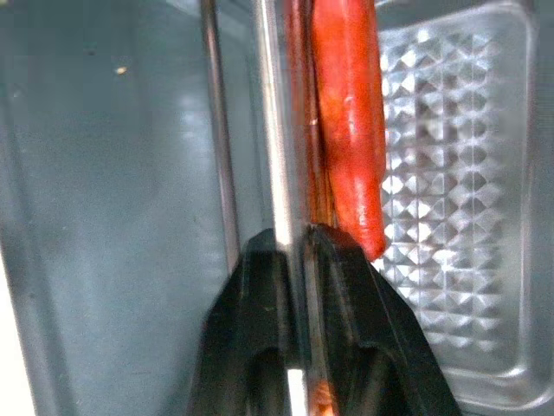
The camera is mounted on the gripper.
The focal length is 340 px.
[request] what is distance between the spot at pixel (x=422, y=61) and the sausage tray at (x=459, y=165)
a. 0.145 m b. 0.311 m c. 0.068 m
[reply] c
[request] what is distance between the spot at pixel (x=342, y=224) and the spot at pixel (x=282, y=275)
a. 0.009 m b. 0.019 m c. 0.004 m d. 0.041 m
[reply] d
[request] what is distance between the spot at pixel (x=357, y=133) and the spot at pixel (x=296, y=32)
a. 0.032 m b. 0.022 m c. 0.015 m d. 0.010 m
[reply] a
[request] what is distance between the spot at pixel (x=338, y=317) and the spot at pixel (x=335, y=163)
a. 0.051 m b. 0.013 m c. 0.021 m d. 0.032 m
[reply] a
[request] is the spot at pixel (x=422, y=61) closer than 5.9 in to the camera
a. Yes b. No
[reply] b
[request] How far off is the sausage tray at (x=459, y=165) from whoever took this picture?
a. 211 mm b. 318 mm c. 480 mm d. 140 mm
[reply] a
